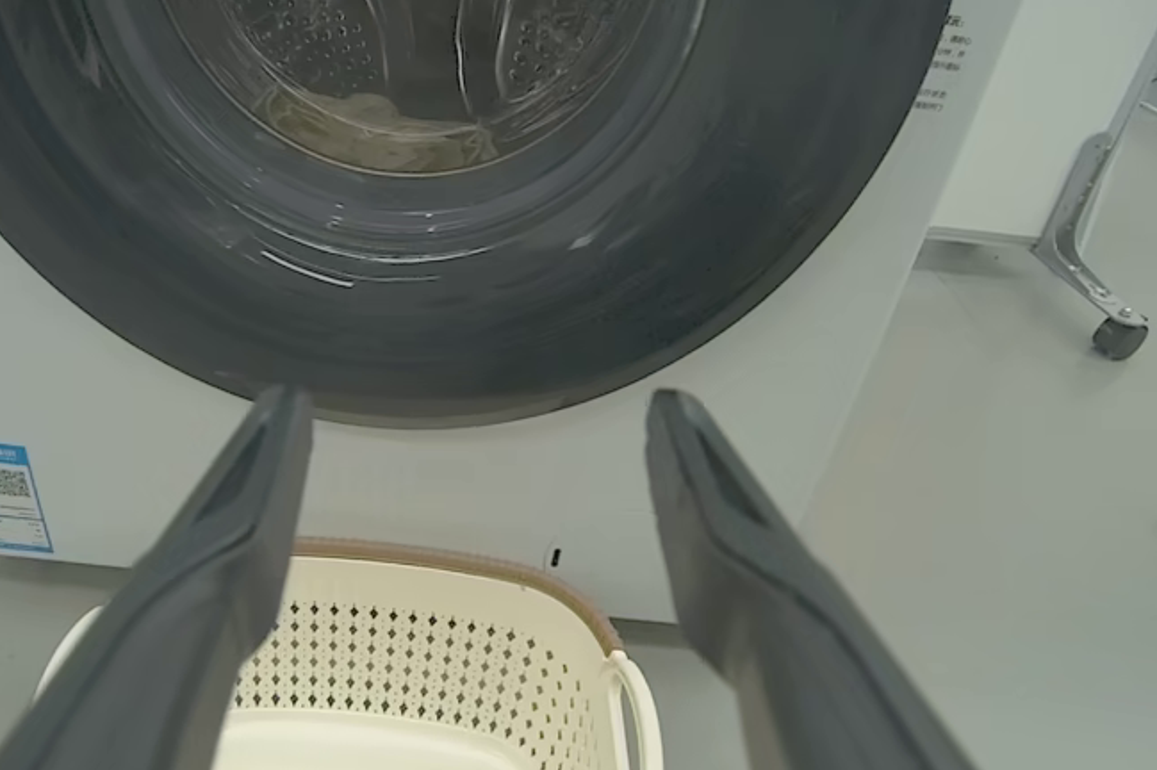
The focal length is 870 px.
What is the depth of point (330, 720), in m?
0.572
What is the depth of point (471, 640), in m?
0.545
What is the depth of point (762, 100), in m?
0.404
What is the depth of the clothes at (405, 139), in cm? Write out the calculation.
Real size ≈ 13.5 cm
Endpoints: (255, 106), (490, 158)
Size in the image = √((490 - 255)² + (158 - 106)²) = 241 px
Depth = focal length × real size / size in the image = 870 × 13.5 / 241 = 48.7 cm
